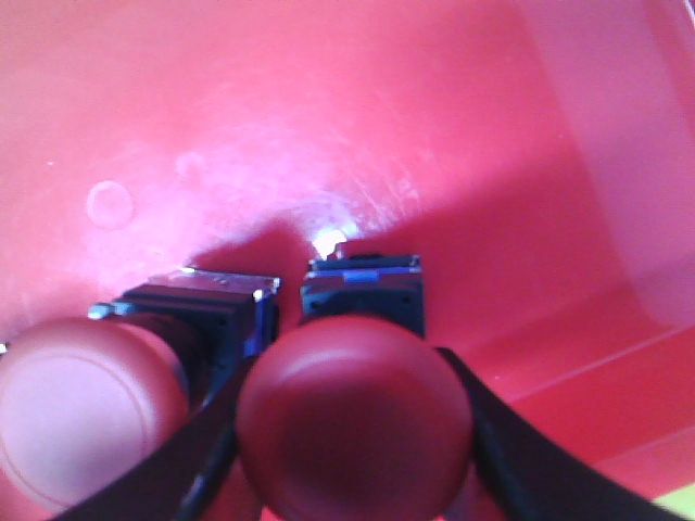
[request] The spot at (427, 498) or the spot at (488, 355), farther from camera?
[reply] spot at (488, 355)
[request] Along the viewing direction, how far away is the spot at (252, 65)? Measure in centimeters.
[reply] 16.2
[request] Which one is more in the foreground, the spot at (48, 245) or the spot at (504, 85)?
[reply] spot at (504, 85)
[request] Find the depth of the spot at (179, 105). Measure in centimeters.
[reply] 16.6
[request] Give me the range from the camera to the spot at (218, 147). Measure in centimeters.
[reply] 16.6
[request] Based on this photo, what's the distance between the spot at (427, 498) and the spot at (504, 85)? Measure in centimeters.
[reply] 11.6
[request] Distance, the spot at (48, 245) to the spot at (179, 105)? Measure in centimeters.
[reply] 6.5
